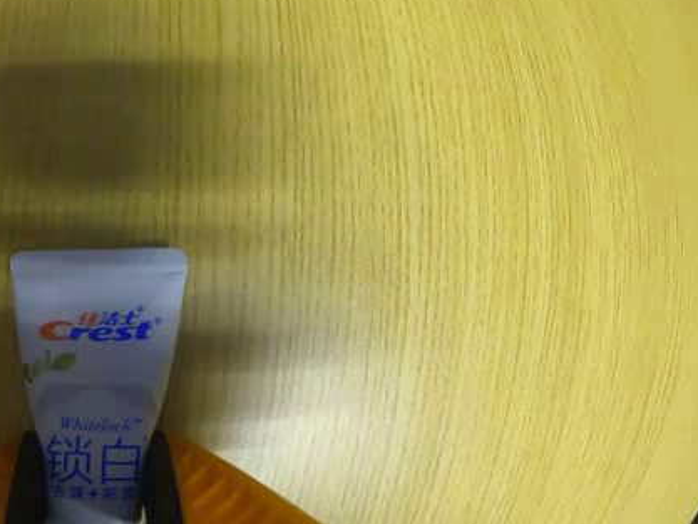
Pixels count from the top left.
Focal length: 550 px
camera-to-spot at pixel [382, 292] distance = 6.8 inches
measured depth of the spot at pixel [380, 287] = 6.8 inches
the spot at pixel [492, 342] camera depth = 7.4 inches
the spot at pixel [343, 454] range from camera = 6.6 inches
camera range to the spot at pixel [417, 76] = 7.2 inches
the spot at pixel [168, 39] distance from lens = 6.0 inches
